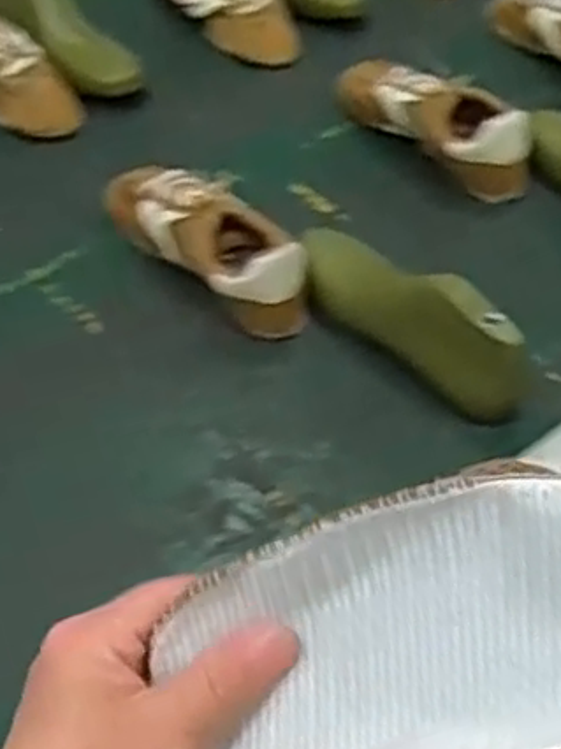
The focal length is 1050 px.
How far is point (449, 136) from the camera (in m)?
0.970
